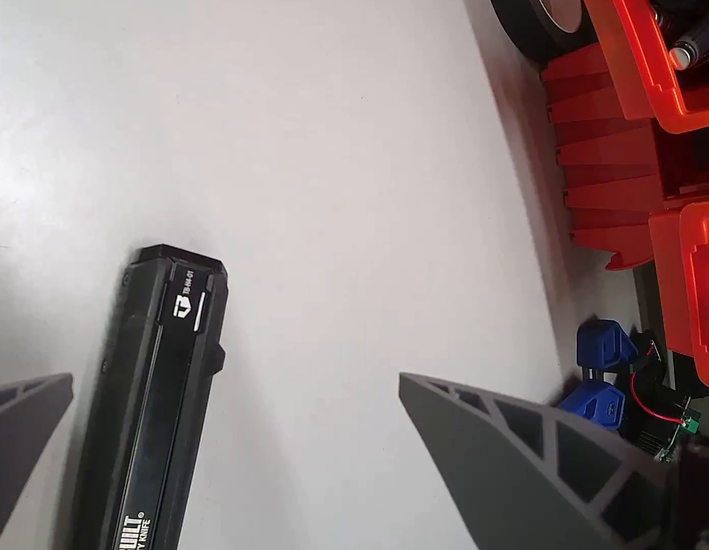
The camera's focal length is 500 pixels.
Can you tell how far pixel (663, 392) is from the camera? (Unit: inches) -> The depth is 16.8 inches.
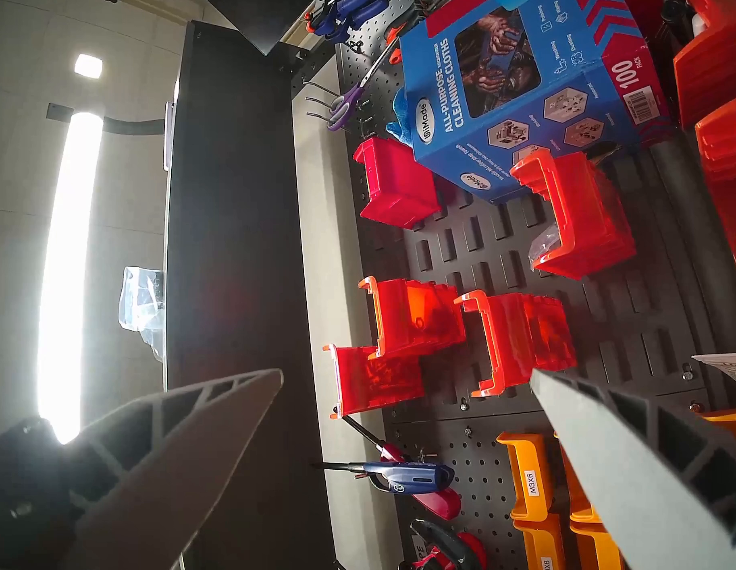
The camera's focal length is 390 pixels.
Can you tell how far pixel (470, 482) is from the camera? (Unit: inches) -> The depth is 22.1 inches.
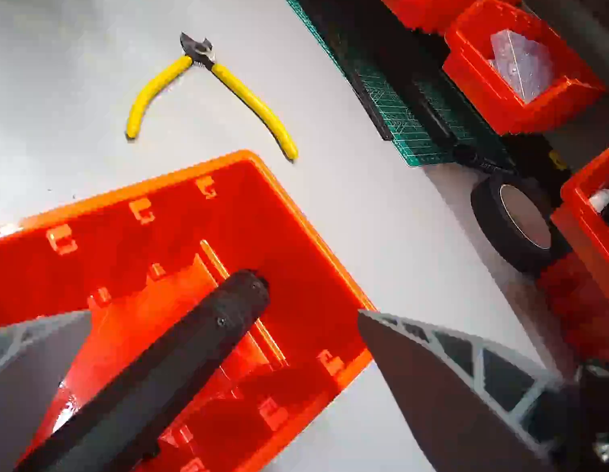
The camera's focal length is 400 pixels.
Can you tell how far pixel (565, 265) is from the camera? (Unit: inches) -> The depth is 15.0 inches.
